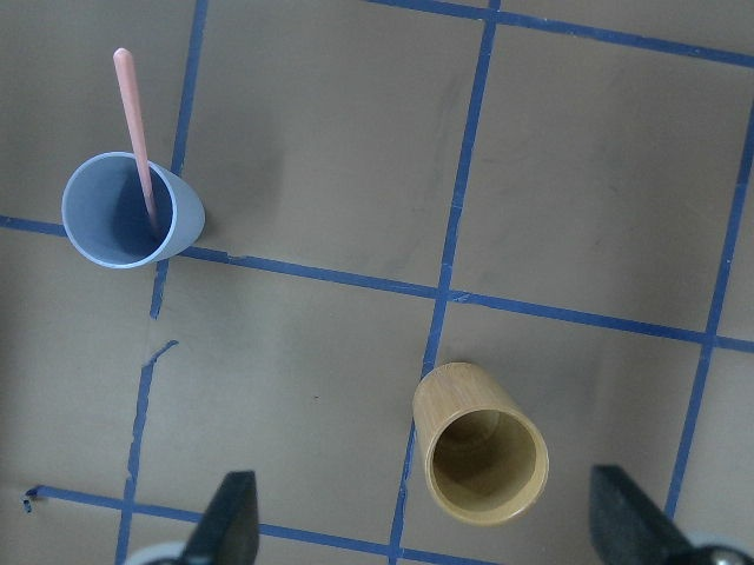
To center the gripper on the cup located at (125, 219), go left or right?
My answer: left.
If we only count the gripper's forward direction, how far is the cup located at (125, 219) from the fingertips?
Approx. 0.296 meters.
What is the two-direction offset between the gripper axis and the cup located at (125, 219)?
Shift 0.220 meters to the left and 0.077 meters up.
